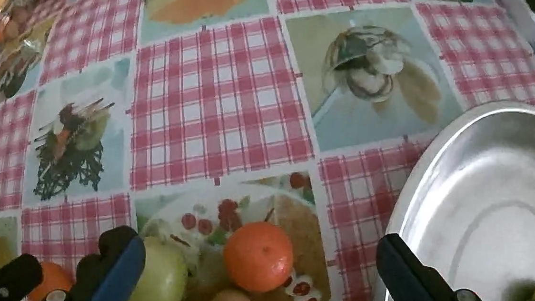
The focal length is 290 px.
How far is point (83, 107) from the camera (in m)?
0.211
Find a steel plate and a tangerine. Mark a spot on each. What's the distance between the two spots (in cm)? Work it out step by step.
Steel plate: pixel (504, 206), depth ~ 14.6 cm
Tangerine: pixel (258, 258), depth ~ 13.2 cm
Offset across the image ~ 17.0 cm
Depth offset = 14.6 - 13.2 = 1.4 cm
Total distance = sqrt(offset across the image**2 + depth offset**2) = sqrt(17.0**2 + 1.4**2) = 17.1 cm
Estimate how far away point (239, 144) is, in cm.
18.4
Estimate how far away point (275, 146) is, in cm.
18.0
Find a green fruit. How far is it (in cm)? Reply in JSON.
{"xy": [160, 288], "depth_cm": 13.0}
